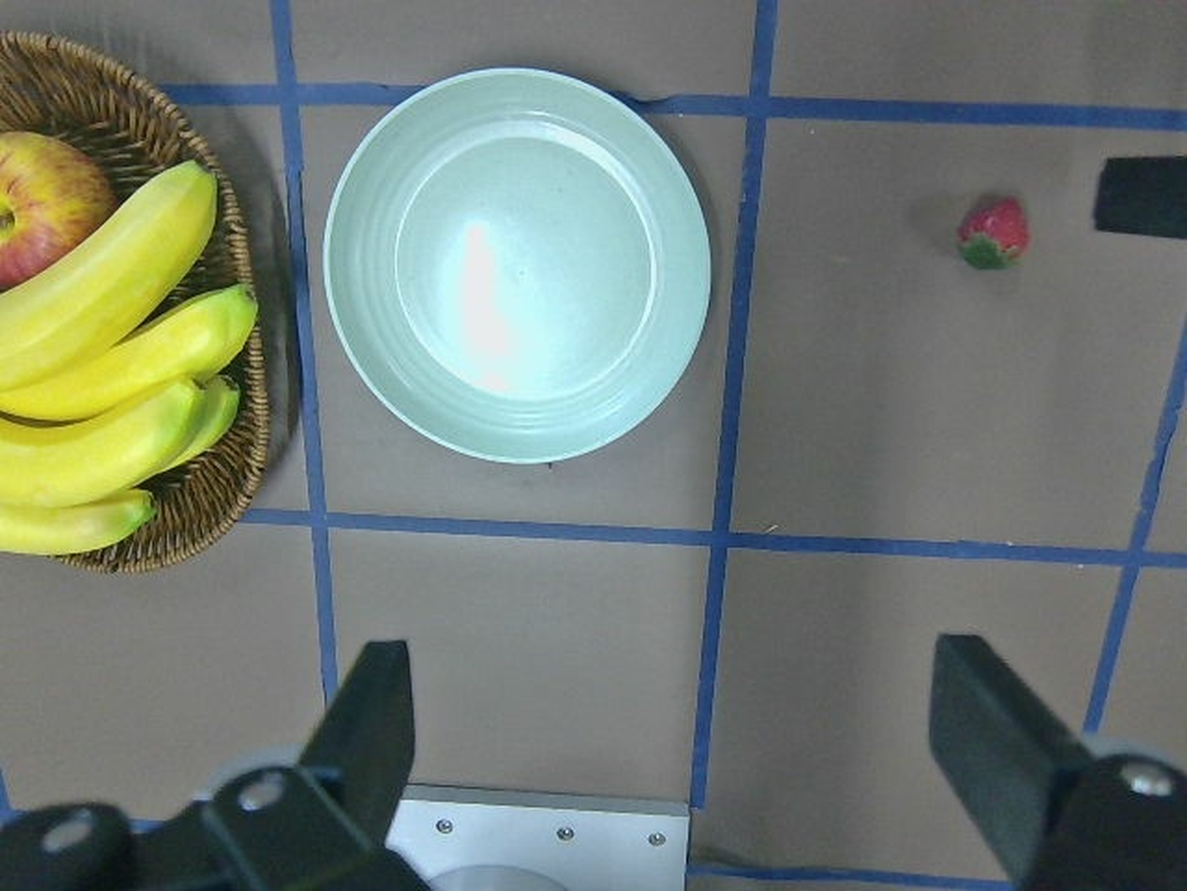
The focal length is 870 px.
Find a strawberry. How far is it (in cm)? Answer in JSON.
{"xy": [991, 236], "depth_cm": 41.9}
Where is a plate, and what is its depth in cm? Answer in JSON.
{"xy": [516, 258], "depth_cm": 45.4}
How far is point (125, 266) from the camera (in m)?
0.395
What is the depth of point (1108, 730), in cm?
53.6
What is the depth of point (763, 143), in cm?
43.7
